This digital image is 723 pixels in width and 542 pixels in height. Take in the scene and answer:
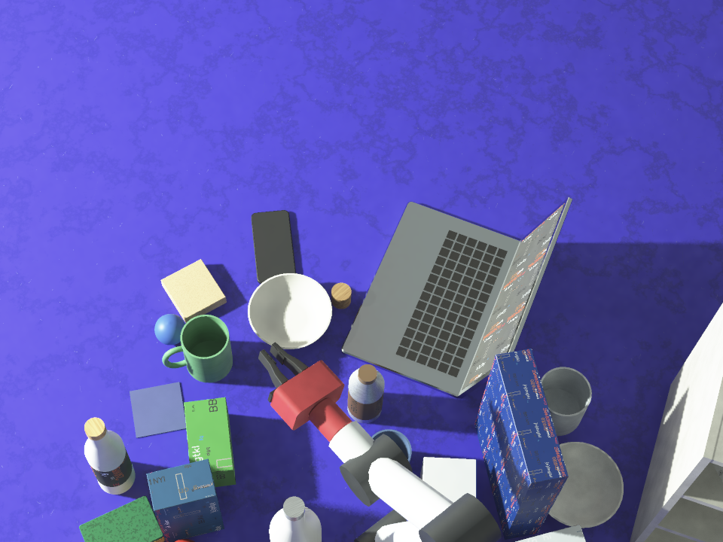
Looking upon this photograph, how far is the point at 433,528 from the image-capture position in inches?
61.30

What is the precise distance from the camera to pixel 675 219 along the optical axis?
2343mm

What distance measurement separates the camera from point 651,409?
2.171 m

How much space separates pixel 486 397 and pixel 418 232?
405 mm

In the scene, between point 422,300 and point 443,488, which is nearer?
point 443,488

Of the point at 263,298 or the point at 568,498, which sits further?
the point at 263,298

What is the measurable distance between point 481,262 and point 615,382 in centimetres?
31.3

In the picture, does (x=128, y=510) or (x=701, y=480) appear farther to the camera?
(x=128, y=510)

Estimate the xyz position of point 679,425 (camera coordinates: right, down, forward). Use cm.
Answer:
(48.0, 23.3, 193.8)

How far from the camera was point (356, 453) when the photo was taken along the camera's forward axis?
5.832 ft

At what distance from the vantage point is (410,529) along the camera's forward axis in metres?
1.727

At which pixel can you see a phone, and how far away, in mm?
[273,244], 2287 mm

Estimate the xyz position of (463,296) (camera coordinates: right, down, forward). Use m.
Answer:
(0.178, 0.045, 2.244)

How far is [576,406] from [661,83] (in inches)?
27.79

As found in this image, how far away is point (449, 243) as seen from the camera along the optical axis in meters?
2.292

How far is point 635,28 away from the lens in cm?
254.1

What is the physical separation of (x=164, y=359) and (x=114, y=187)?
396mm

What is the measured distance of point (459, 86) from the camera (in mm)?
2465
